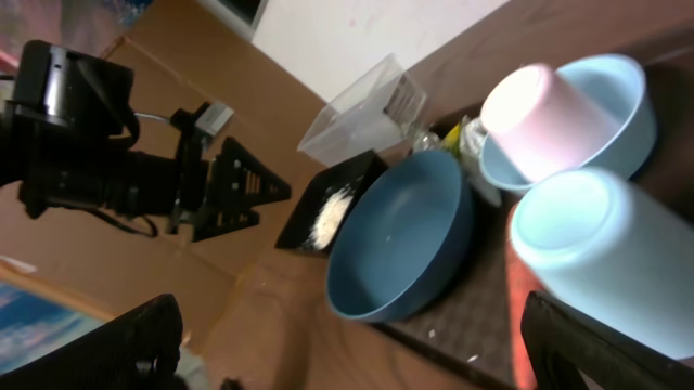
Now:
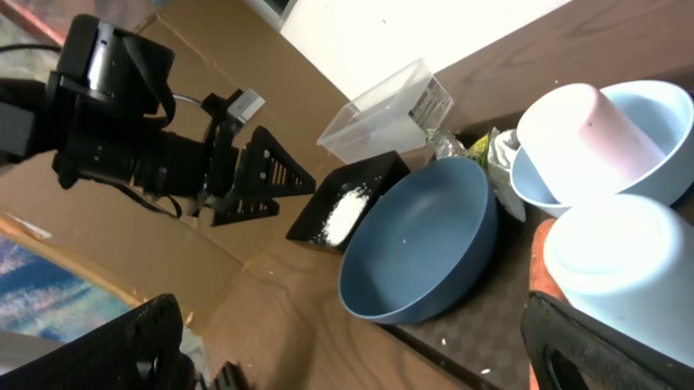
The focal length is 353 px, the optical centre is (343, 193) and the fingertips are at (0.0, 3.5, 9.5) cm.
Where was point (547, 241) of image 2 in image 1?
[513, 220]
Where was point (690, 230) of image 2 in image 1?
[640, 197]
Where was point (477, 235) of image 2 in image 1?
[453, 224]
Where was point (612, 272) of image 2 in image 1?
[570, 245]
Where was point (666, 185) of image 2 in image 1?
[623, 156]
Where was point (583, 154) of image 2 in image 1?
[544, 133]
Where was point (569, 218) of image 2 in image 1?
[531, 197]
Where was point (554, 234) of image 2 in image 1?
[519, 213]
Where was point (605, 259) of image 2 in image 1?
[564, 233]
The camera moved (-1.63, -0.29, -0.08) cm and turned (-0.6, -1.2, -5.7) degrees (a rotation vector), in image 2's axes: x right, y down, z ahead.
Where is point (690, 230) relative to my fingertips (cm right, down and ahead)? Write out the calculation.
Match in image 1: (640, 197)
Lens distortion: small
With the camera's turn undone = (640, 197) rotated by (0.6, 1.2, 5.7) degrees = (651, 224)
Parallax in x = 651 - 690 = -39 px
Pixels from centre = 651 - 343 = 308 px
Depth = (focal length * move right - pixels from centre * move ahead) / parallax = (353 * (-1.63) - 308 * (-0.08)) / (-39) = (-575.39 - (-24.64)) / (-39) = -550.75 / (-39) = 14.1 cm
Right of the camera = (x - centre x) * depth / focal length = (690 - 343) * 14.1 / 353 = 13.9 cm
Down from the camera = (y - centre y) * depth / focal length = (230 - 193) * 14.1 / 353 = 1.5 cm
Offset = (right, down, depth) - fingertips = (13.9, 1.5, 14.1) - (0.0, 3.5, 9.5) = (13.9, -2.0, 4.6) cm
Would closing now pinch that exact spot? no
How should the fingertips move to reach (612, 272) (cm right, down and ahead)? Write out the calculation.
Match in image 1: (570, 245)
Lens distortion: small
With the camera's turn undone = (570, 245) rotated by (0.6, 1.2, 5.7) degrees = (574, 265)
Parallax in x = 574 - 612 = -38 px
Pixels from centre = 574 - 343 = 231 px
Depth = (focal length * move right - pixels from centre * move ahead) / parallax = (353 * (-1.63) - 231 * (-0.08)) / (-38) = (-575.39 - (-18.48)) / (-38) = -556.91 / (-38) = 14.7 cm
Right of the camera = (x - centre x) * depth / focal length = (612 - 343) * 14.7 / 353 = 11.2 cm
Down from the camera = (y - centre y) * depth / focal length = (272 - 193) * 14.7 / 353 = 3.3 cm
Offset = (right, down, depth) - fingertips = (11.2, 3.3, 14.7) - (0.0, 3.5, 9.5) = (11.2, -0.2, 5.2) cm
Would closing now pinch that exact spot? no
